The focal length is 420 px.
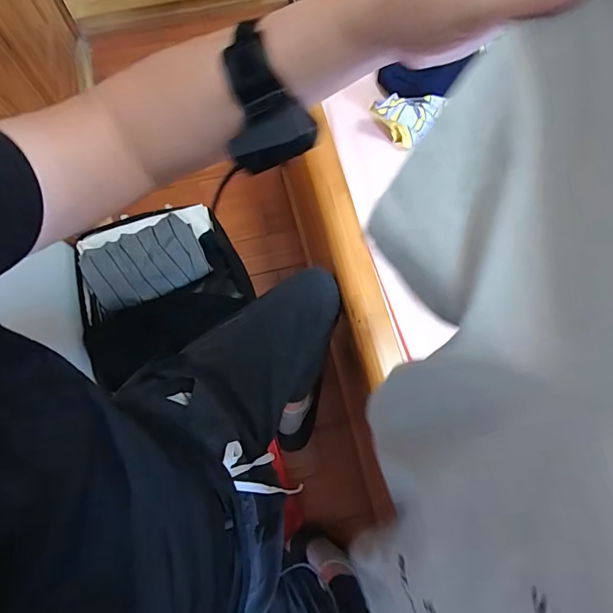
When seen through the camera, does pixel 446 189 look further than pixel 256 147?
No

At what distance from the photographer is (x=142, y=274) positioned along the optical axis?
0.976m

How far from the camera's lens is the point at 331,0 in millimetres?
275

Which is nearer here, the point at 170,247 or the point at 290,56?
the point at 290,56

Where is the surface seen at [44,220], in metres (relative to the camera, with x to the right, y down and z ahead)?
(-0.183, -0.060, 0.293)

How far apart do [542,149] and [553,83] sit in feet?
0.101

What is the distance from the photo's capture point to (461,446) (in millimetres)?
232

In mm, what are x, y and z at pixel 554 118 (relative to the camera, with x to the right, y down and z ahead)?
(115, -87, 195)

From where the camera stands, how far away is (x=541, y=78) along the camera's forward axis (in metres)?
0.201

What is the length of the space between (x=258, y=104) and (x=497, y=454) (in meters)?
0.279

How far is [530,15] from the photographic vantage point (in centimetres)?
22.0

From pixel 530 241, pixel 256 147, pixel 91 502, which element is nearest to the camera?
pixel 530 241

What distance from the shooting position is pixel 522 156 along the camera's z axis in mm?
203

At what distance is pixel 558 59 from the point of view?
19.6 cm

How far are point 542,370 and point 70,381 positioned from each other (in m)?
0.322

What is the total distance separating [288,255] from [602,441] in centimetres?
114.0

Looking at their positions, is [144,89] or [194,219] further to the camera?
[194,219]

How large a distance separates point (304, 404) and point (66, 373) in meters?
0.723

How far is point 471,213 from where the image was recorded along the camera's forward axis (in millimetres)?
217

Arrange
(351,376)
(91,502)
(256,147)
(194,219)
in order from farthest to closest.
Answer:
(194,219) > (351,376) > (256,147) > (91,502)

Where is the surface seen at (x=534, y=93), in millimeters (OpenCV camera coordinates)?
(110, -103, 203)

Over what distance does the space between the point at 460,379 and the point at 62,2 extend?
5.424ft

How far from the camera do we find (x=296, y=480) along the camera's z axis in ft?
3.706
